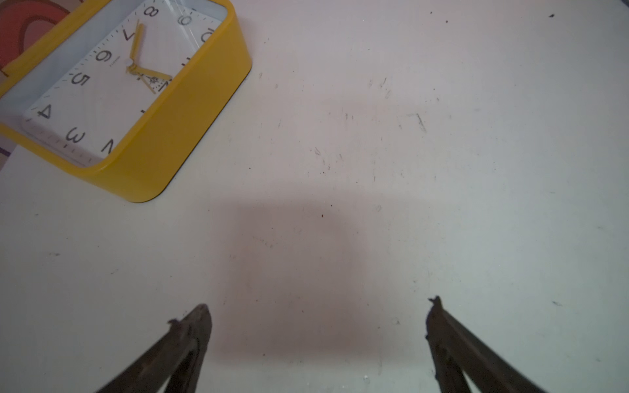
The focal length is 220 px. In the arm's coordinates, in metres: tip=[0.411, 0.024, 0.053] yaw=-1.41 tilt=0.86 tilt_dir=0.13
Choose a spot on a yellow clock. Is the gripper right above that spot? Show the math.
Yellow clock: pixel (170, 135)
Spot straight below the gripper: (314, 309)
Gap right in the picture ~ -0.093 m
Gap up in the picture ~ 0.096 m
Picture right, in the arm's axes = (cos(yaw), sin(yaw)) = (cos(-1.41), sin(-1.41)) = (0.160, -0.987)
Picture up, in the arm's axes = (-sin(yaw), cos(yaw)) = (0.987, 0.160)
Move = gap right * picture right + gap up * picture up = -0.093 * (0.160, -0.987) + 0.096 * (0.987, 0.160) = (0.080, 0.107) m
Target = tip + move = (0.411, 0.024) + (0.080, 0.107) = (0.491, 0.131) m
Length of the move = sqrt(0.080**2 + 0.107**2) = 0.134 m
Lined up (within 0.02 m)? 0.134 >= 0.02, so no
